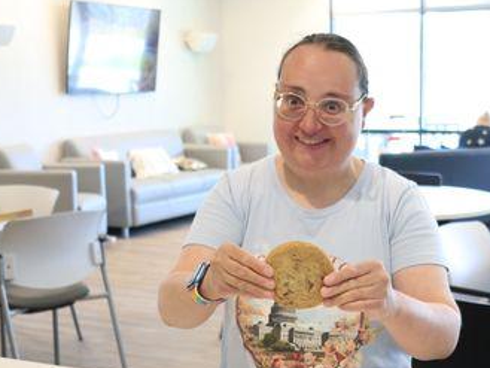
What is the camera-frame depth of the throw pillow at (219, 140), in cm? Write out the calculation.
Edges: (207, 140), (236, 140)
True size parallel to the image plane ~ 34.4 cm
Apparent size = 236 - 207 = 29 px
Focal length ~ 880 px
Distance = focal length * true size / apparent size = 880 * 34.4 / 29 = 1043.9 cm
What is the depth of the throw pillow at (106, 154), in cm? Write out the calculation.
Edges: (92, 153), (120, 156)
True size parallel to the image plane ~ 27.2 cm
Apparent size = sqrt((120 - 92)**2 + (156 - 153)**2) = 28 px
Distance = focal length * true size / apparent size = 880 * 27.2 / 28 = 854.9 cm
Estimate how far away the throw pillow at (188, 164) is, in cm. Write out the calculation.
Edges: (173, 159), (206, 168)
True size parallel to the image plane ~ 37.1 cm
Apparent size = sqrt((206 - 173)**2 + (168 - 159)**2) = 34 px
Distance = focal length * true size / apparent size = 880 * 37.1 / 34 = 960.2 cm
